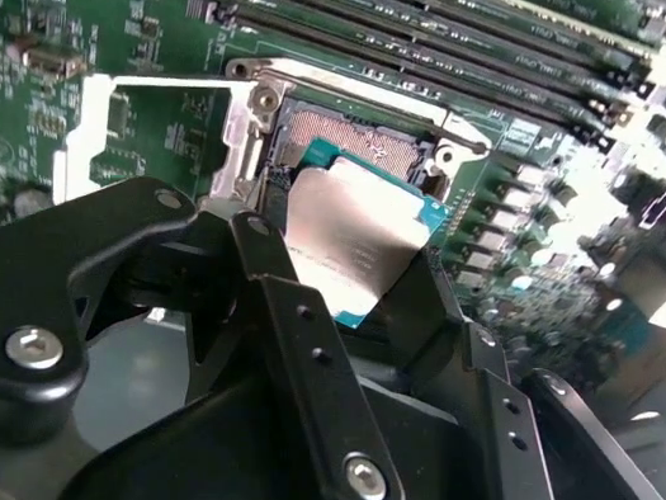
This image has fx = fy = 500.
Pixel (x=642, y=86) from pixel (x=117, y=122), distance?
A. 0.020 meters
B. 0.185 meters
C. 0.042 meters
D. 0.088 meters
Answer: B
what depth is pixel (x=166, y=253) at
A. 0.100 meters
B. 0.154 meters
C. 0.065 meters
D. 0.042 meters
Answer: A
Can you tell how far pixel (x=164, y=305) is from the camera?
A. 0.165 meters
B. 0.104 meters
Answer: B
Give the depth of pixel (x=385, y=163) relative to the camera.
A. 0.196 meters
B. 0.101 meters
C. 0.052 meters
D. 0.027 meters
Answer: A
Say whether pixel (x=117, y=122) is located less than 0.1 meters from the camera that shot this.
A. No
B. Yes
Answer: A
Compute the depth of pixel (x=275, y=173) in camera coordinates.
A. 0.142 meters
B. 0.080 meters
C. 0.046 meters
Answer: A
